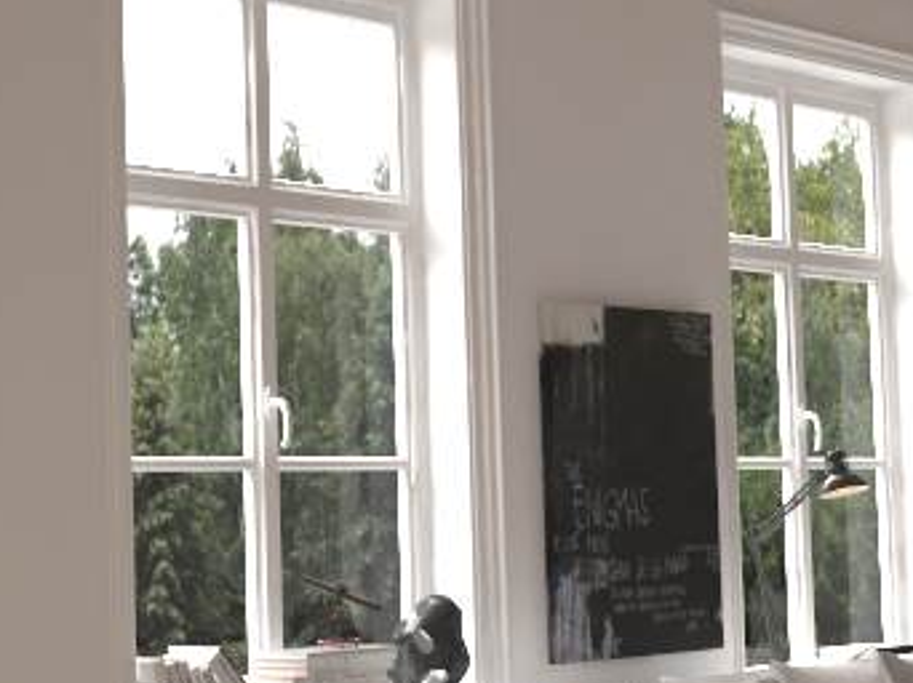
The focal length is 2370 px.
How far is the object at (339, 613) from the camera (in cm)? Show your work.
Edges: (308, 606), (381, 606)
True size ≈ 16.7 cm
Size in the image = 381 − 308 = 73 px
Distance = focal length × true size ÷ size in the image = 2370 × 16.7 ÷ 73 = 542.2 cm
